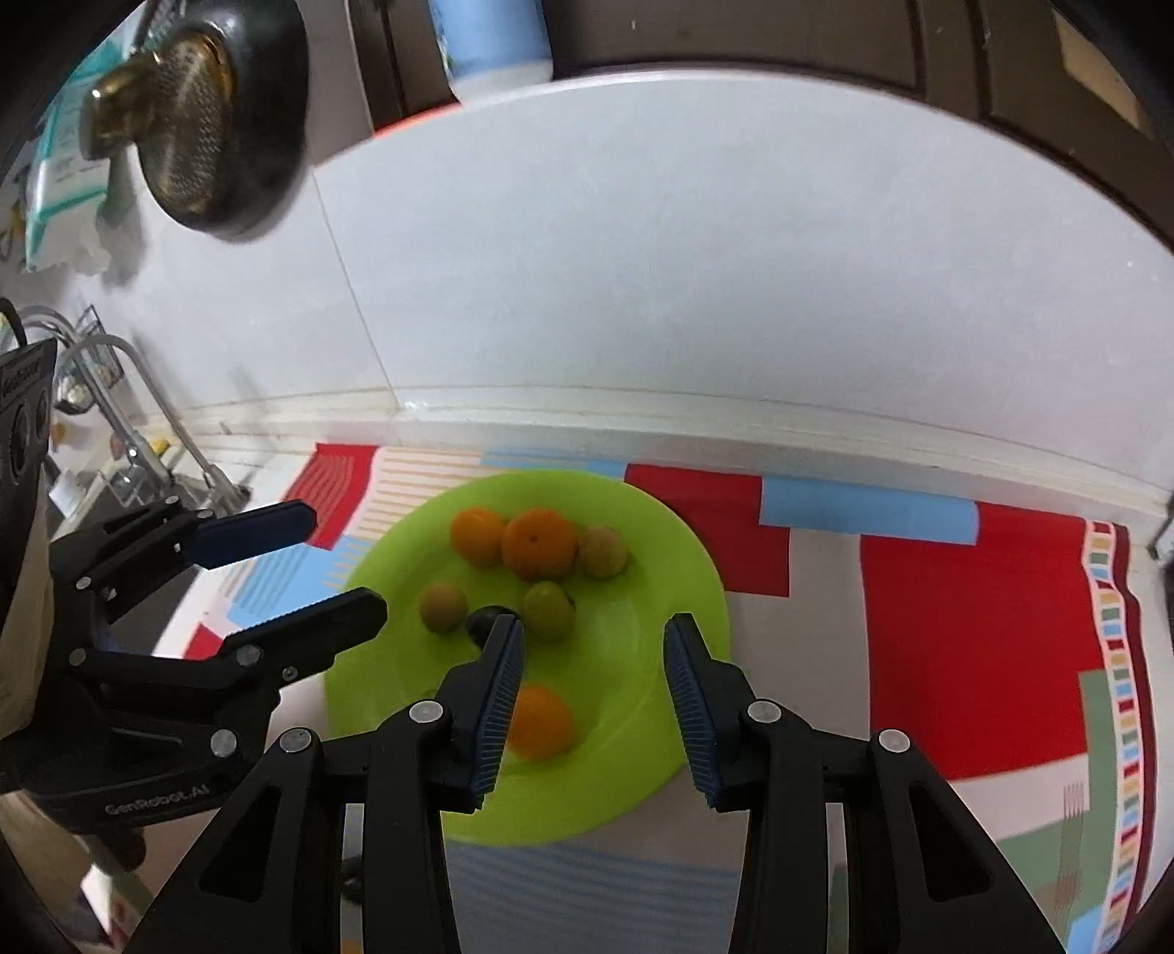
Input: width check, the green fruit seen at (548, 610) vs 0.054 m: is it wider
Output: no
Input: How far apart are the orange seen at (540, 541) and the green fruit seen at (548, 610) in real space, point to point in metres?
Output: ~0.037 m
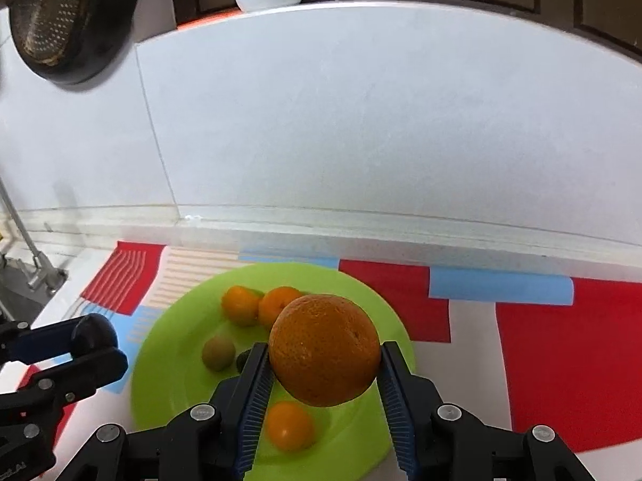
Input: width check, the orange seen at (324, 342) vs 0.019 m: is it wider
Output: yes
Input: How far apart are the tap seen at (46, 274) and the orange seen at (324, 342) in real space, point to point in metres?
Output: ~0.456 m
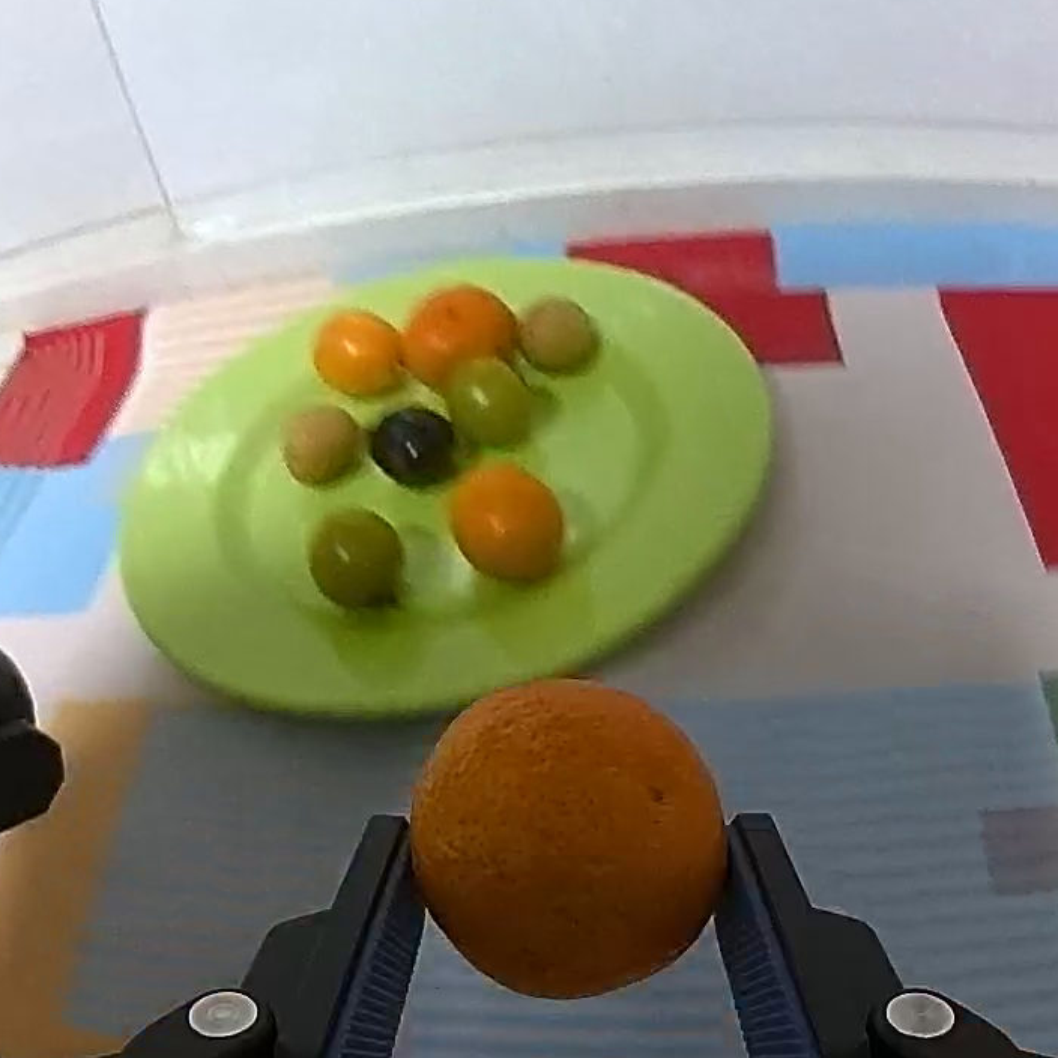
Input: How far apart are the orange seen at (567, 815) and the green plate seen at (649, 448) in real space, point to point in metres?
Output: ~0.204 m
